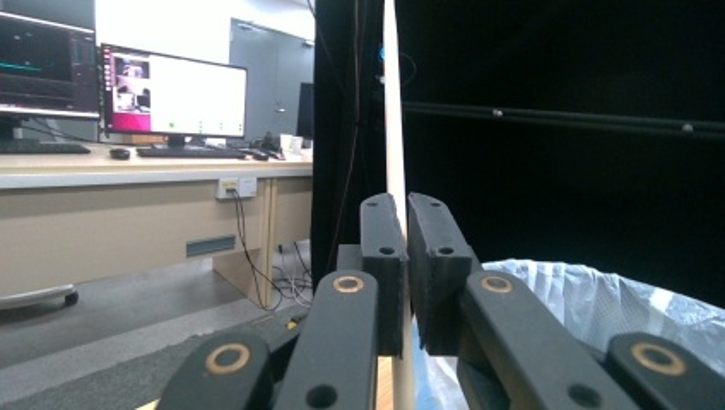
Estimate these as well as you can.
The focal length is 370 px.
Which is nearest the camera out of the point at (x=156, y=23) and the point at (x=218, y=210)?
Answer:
the point at (x=218, y=210)
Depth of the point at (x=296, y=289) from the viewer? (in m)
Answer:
2.1 m
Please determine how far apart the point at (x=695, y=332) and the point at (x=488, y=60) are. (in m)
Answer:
1.2 m
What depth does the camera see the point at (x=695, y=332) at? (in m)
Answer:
0.3 m
